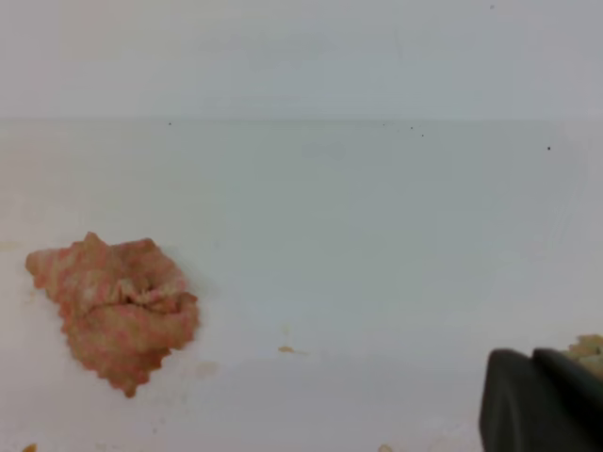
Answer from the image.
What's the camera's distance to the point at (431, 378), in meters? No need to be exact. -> The point at (431, 378) sits about 0.33 meters away.
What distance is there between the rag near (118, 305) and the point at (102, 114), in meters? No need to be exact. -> Looks like 0.34 meters.
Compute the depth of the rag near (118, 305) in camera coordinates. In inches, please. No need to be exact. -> Roughly 13 inches from the viewpoint.
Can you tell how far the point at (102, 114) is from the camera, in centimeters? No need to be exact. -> About 61 centimeters from the camera.
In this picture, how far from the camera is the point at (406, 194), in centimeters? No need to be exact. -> It's about 49 centimeters away.
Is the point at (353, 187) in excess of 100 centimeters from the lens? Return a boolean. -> False
